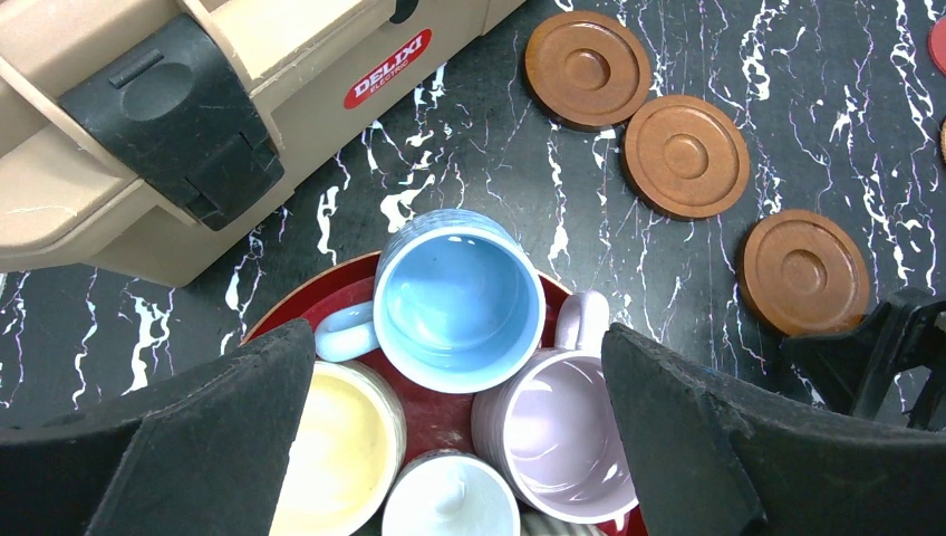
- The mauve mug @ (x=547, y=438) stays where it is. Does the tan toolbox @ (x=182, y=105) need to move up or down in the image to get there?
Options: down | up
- down
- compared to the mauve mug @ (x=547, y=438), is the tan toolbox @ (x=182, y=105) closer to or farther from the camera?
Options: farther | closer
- closer
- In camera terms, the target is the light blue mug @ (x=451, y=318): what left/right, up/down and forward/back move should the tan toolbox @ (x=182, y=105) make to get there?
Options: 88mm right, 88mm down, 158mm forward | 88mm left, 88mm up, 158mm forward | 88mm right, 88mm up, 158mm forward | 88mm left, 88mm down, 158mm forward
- 88mm right, 88mm down, 158mm forward
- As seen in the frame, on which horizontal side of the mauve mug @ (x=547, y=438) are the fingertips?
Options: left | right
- left
